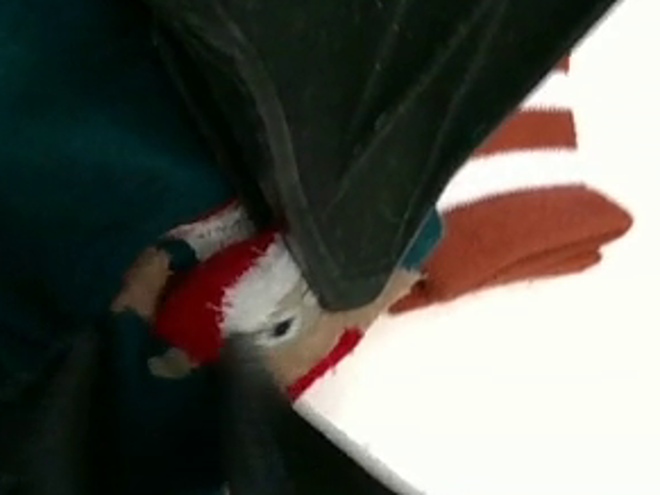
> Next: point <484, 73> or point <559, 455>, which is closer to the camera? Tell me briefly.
Point <484, 73> is nearer the lens.
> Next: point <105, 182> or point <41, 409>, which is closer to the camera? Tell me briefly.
Point <41, 409> is nearer the lens.
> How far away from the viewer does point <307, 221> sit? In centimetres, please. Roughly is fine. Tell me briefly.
I'd say 13 centimeters.
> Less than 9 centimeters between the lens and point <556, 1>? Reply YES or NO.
NO
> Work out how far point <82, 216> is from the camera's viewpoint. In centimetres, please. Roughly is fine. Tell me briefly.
14 centimeters.
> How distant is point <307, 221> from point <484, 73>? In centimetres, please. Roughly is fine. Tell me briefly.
Close to 3 centimeters.
